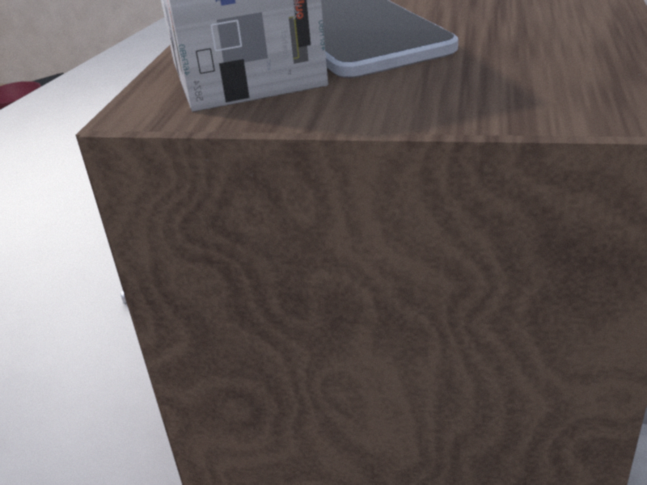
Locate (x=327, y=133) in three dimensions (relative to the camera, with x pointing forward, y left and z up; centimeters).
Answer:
(30.4, -0.2, 4.6)

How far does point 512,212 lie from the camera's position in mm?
302

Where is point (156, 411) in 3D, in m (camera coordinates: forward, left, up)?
(0.572, 0.133, -0.135)

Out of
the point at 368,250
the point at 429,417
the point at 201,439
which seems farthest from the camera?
the point at 201,439

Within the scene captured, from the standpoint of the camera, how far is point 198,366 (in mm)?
394

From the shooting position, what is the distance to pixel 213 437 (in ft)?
1.40

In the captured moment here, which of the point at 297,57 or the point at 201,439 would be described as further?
the point at 201,439

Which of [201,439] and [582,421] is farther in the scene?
[201,439]

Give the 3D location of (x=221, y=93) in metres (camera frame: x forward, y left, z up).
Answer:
(0.334, 0.048, 0.070)

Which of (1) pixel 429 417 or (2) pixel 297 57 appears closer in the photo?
(2) pixel 297 57

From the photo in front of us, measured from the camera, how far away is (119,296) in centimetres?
70.2

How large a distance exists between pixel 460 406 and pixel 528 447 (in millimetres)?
45

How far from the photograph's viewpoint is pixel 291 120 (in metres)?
0.32

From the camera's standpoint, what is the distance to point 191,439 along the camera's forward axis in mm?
433

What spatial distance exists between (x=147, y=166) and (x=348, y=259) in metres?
0.10

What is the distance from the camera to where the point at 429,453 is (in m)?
0.40

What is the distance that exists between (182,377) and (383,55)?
206 mm

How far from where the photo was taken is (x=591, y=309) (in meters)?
0.32

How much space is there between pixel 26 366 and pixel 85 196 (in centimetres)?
29.9

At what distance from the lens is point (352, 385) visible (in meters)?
0.38

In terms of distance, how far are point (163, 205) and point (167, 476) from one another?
0.27 meters

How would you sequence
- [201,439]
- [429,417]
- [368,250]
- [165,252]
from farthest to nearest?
[201,439], [429,417], [165,252], [368,250]

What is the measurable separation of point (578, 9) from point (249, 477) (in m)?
0.34
